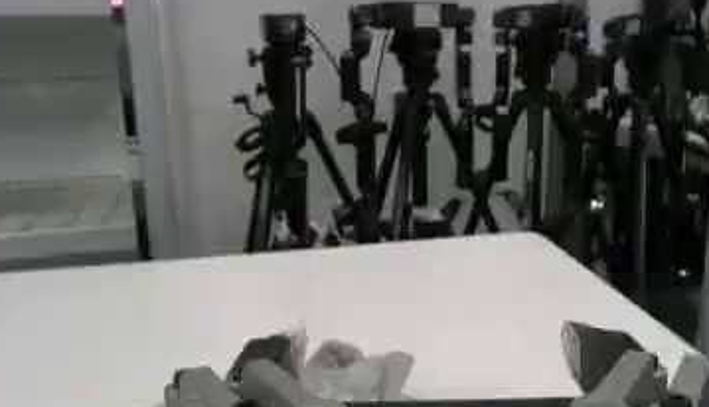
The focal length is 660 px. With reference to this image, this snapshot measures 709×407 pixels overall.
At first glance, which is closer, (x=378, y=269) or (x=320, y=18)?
(x=378, y=269)

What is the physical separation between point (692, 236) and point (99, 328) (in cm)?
121.8

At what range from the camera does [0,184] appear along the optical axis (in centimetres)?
138.2

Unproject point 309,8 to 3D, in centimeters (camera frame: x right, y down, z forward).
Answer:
(-10.9, -48.3, 164.8)

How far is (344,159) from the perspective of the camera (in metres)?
1.63

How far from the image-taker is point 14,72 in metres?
1.36

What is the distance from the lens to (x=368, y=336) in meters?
0.52

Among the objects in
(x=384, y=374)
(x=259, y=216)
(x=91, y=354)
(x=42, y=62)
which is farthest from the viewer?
(x=42, y=62)

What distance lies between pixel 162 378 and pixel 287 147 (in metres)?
0.67

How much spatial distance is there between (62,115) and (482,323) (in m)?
1.14

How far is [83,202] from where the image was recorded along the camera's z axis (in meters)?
1.23

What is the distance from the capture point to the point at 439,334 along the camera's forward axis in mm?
519

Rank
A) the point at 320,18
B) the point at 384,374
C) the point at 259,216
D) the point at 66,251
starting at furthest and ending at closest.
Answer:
the point at 320,18 → the point at 259,216 → the point at 66,251 → the point at 384,374

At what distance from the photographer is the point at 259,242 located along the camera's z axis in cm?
120.6

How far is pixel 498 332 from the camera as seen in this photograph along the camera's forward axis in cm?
51.6

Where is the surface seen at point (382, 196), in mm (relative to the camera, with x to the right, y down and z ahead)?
(59, -14, 1317)

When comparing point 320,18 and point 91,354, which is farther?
point 320,18

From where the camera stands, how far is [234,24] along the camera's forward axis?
5.280 feet

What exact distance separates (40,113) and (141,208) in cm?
55.3

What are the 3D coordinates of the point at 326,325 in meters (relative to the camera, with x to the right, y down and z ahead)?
(-0.022, 0.101, 0.548)

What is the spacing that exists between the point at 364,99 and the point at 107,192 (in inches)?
20.03

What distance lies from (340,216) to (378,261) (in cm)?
60.1
